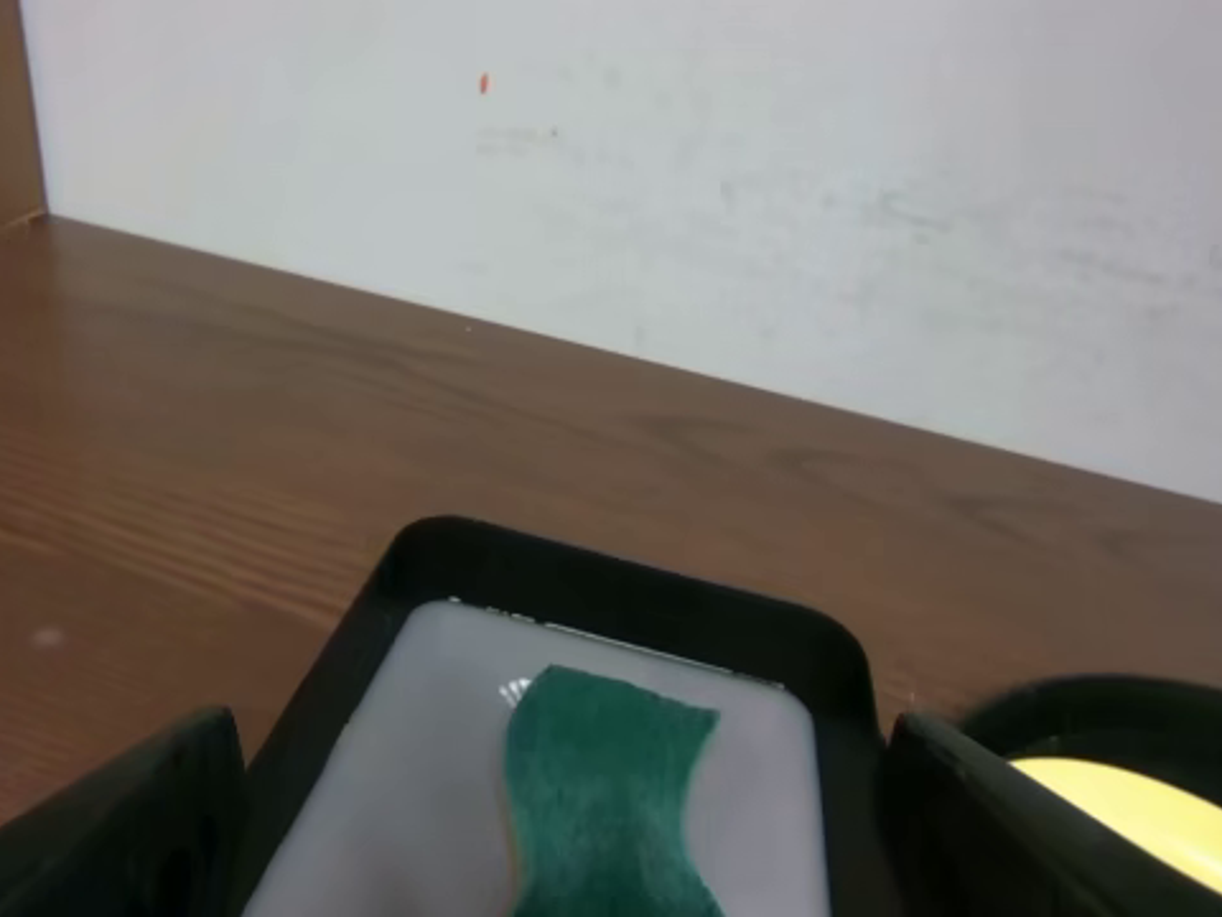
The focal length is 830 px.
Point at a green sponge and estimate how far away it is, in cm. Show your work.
Position in the image: (604, 742)
Edges: (507, 792), (686, 792)
Size in the image = 686 - 507 = 179 px
Real size ≈ 5.7 cm
Distance = focal length · real size / size in the image = 830 · 5.7 / 179 = 26.4 cm
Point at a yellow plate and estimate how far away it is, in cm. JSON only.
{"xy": [1177, 826], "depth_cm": 29.7}
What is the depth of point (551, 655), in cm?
33.9
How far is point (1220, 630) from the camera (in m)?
0.442
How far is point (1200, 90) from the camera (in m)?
0.472
